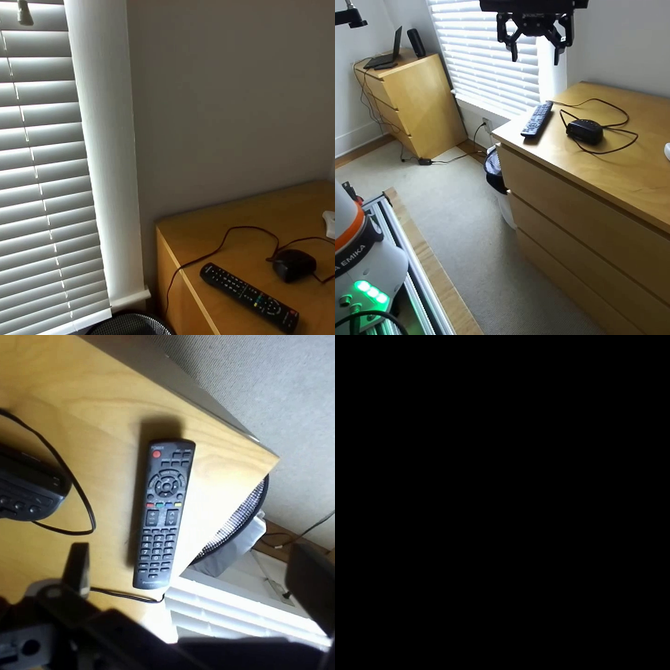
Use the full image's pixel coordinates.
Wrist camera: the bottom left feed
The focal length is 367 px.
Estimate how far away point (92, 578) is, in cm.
49.6
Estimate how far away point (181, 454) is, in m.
0.376
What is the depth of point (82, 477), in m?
0.404
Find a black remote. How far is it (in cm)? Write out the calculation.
Position in the image: (163, 535)
Opposite edges: (142, 511), (181, 517)
Size in pixels = sqrt((181 - 142)^2 + (517 - 511)^2) = 39 px
Real size: about 4.6 cm
Distance from the camera = focal length * real size / size in pixels = 367 * 4.6 / 39 = 43.3 cm
